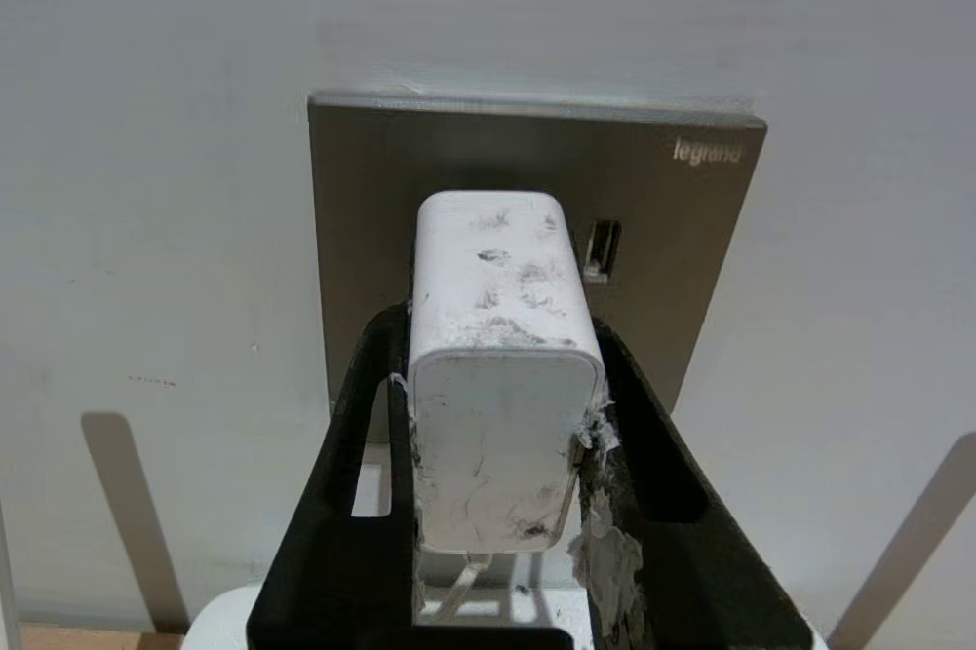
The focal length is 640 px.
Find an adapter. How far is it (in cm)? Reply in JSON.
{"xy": [498, 387], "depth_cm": 9.8}
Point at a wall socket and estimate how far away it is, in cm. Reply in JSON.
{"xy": [667, 250], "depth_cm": 13.8}
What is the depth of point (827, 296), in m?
0.152
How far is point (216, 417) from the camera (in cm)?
16.9
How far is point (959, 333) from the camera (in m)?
0.158
